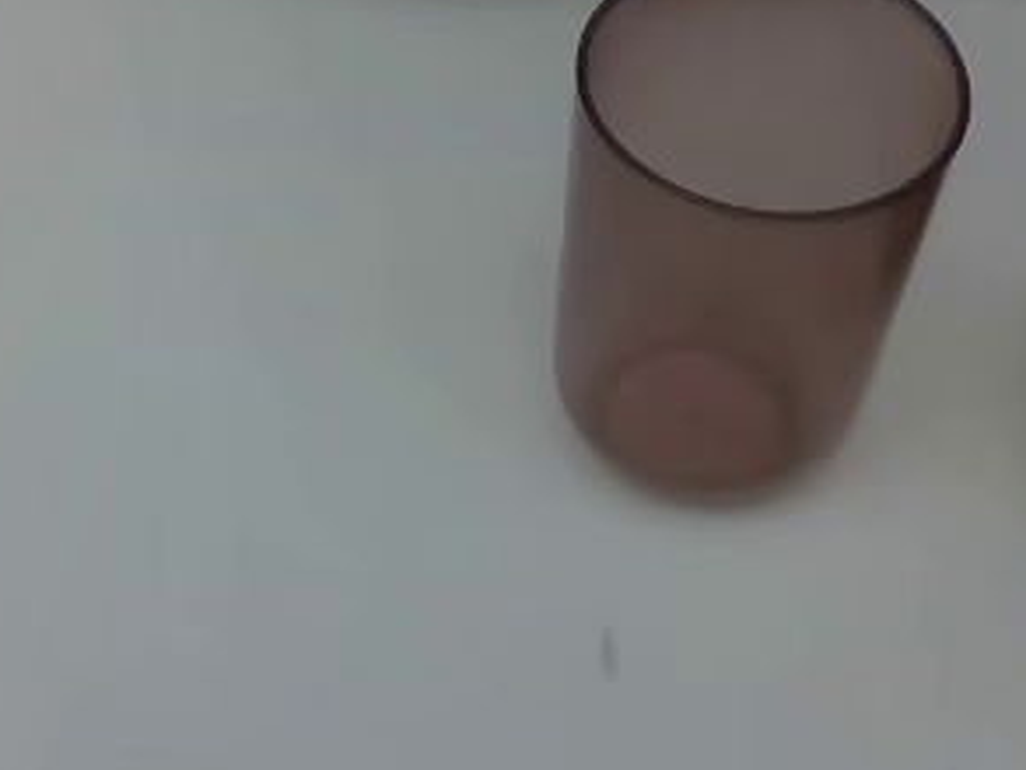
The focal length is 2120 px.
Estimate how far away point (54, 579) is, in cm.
42.6
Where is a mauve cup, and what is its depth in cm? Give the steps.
Pixel: (772, 106)
Opposite edges: (570, 211), (919, 239)
Apparent span = √((919 − 570)² + (239 − 211)²) = 350 px
Actual span ≈ 6.2 cm
Distance from the camera = focal length × actual span / apparent span = 2120 × 6.2 / 350 = 37.6 cm
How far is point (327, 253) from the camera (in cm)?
47.9
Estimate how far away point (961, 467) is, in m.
0.446
